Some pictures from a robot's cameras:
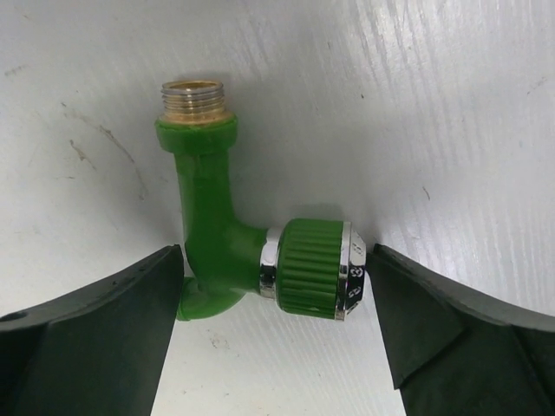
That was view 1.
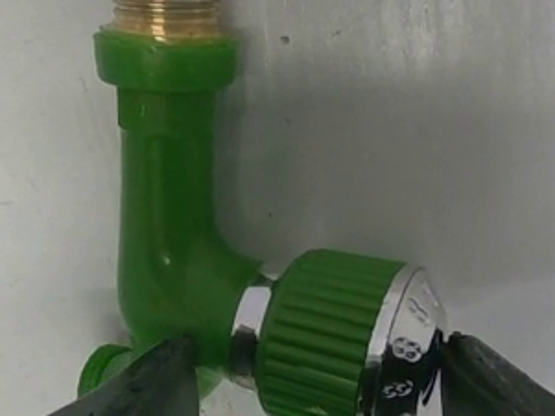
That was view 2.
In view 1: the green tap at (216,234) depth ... 127 mm.
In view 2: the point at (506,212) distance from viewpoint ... 144 mm.
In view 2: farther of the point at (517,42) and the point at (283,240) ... The point at (283,240).
